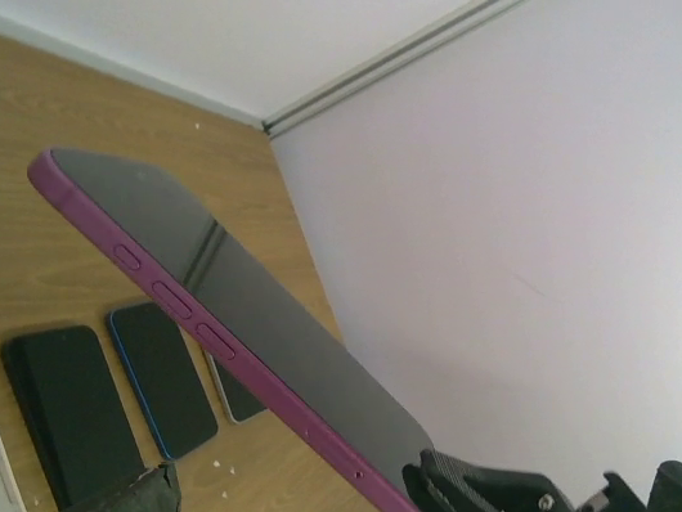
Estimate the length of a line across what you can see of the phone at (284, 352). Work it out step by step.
Actual size: about 12.4 cm
Endpoints: (68, 149), (404, 465)
Size in the image = sqrt((404 - 68)^2 + (465 - 149)^2) = 461 px
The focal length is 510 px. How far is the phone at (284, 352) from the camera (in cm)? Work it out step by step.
Distance from the camera = focal length * actual size / size in the image = 510 * 12.4 / 461 = 13.7 cm
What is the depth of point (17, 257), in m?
0.39
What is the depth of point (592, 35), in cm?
70.9
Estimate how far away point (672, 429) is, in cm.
75.1
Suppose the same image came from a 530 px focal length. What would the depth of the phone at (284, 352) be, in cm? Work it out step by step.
Distance from the camera = focal length * actual size / size in the image = 530 * 12.4 / 461 = 14.3 cm
